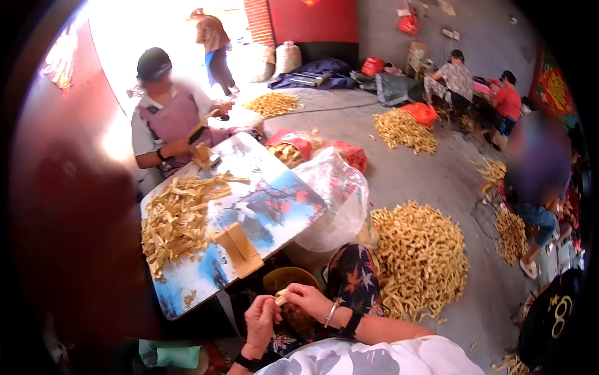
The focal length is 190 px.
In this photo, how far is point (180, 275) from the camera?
1.490ft

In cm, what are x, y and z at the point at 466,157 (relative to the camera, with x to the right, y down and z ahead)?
(147.5, -41.3, 117.7)

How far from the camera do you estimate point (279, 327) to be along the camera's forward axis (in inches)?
19.30

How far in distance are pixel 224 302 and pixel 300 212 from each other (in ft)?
2.36

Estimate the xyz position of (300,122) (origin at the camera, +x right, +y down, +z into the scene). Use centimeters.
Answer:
(0.9, -71.4, 157.4)

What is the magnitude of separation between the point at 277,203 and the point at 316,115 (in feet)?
4.29

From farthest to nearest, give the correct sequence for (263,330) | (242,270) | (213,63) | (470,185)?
(213,63)
(470,185)
(242,270)
(263,330)

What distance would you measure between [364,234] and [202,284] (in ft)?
2.16

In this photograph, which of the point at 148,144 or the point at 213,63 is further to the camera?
the point at 213,63

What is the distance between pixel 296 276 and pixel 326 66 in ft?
7.75

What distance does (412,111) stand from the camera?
1.38 m

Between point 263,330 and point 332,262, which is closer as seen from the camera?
point 263,330

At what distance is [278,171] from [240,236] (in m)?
0.27

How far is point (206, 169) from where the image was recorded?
691mm

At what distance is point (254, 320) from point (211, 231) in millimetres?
298

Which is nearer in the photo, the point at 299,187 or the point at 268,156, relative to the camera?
the point at 299,187

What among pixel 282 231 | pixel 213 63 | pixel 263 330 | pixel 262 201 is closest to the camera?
pixel 263 330

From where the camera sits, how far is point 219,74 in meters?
1.67

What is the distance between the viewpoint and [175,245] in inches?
19.39

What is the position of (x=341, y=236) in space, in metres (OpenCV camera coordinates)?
(0.131, 0.099, 0.581)

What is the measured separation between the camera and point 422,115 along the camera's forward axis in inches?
49.92

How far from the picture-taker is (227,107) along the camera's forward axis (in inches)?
27.43

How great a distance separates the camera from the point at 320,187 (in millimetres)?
652
